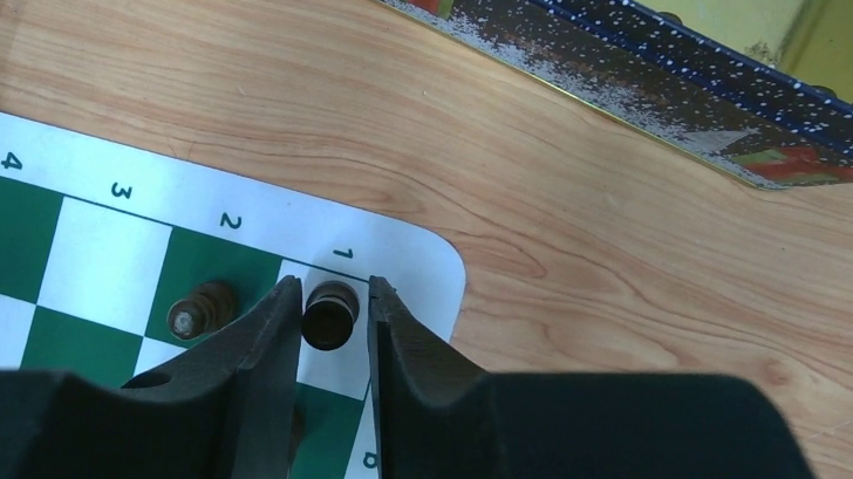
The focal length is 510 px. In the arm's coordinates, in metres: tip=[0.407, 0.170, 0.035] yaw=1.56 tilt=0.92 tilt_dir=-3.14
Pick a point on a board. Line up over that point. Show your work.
Board: at (46, 231)
Where the gripper would land: (333, 291)
Gap right in the image ≈ -0.095 m
Gap up in the image ≈ 0.018 m
Image right, in the arm's axes = (cos(yaw), sin(yaw)) = (cos(1.56), sin(1.56)) = (0.011, 1.000)
Image up, in the arm's axes = (-sin(yaw), cos(yaw)) = (-1.000, 0.011)
Move = gap right × image right + gap up × image up = -0.095 × (0.011, 1.000) + 0.018 × (-1.000, 0.011) = (-0.019, -0.095) m
New position = tip + move = (0.407, 0.170) + (-0.019, -0.095) = (0.388, 0.075) m
Distance to move = √((-0.019)² + (-0.095)²) = 0.097 m
Lined up before moving (within 0.02 m)? 0.097 ≥ 0.02, so no
